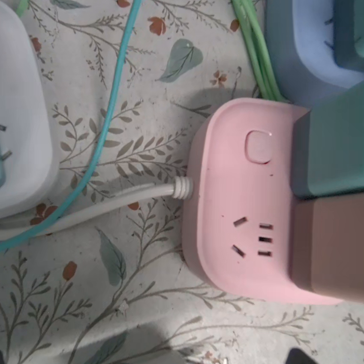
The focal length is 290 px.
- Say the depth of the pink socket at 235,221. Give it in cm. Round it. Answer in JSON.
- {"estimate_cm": 15}
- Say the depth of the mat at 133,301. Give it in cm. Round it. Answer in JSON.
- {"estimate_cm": 16}
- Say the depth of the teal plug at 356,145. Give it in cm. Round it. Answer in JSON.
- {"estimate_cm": 12}
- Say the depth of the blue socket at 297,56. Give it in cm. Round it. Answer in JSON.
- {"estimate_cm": 18}
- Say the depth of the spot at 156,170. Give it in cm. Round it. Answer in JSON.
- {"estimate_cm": 17}
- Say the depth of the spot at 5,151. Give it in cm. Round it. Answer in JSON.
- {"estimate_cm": 12}
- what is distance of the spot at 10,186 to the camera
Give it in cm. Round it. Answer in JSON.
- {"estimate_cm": 12}
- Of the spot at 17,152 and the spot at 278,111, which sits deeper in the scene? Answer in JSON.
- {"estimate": "spot at 278,111"}
